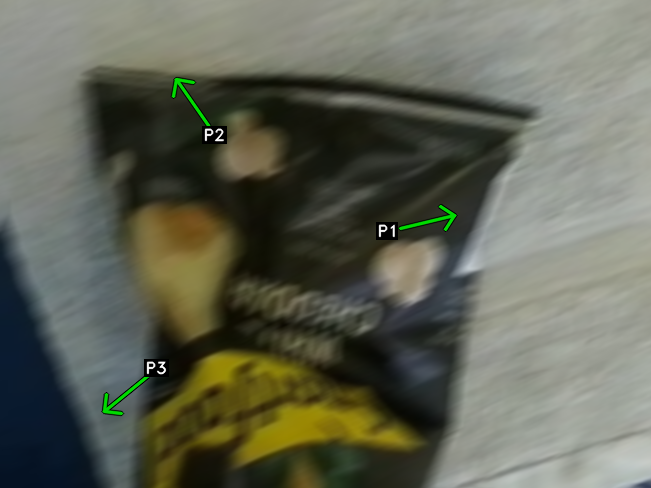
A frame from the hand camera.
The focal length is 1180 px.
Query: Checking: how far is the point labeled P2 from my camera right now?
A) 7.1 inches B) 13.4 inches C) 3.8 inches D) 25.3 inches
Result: B)
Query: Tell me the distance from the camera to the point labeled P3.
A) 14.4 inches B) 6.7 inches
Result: A)
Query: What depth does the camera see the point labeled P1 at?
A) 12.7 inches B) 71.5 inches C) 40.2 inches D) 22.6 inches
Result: A)
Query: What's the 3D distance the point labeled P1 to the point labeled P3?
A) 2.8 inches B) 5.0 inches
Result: B)
